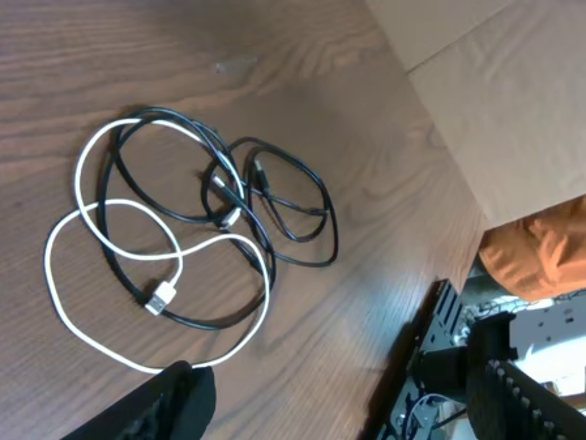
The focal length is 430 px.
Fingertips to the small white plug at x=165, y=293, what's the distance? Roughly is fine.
About 28 cm
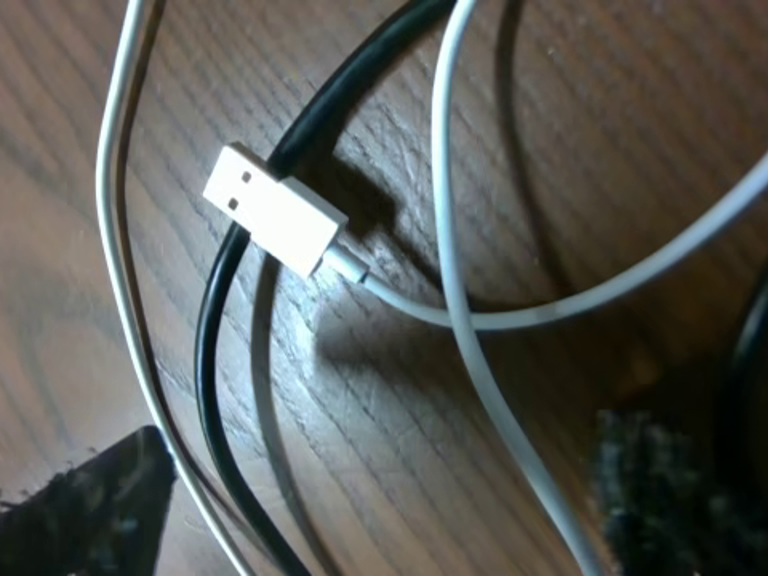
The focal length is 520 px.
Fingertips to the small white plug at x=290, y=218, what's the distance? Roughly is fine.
About 5 cm
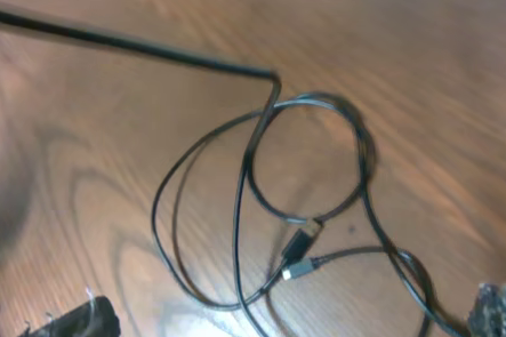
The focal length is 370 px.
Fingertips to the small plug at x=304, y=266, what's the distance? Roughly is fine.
About 21 cm
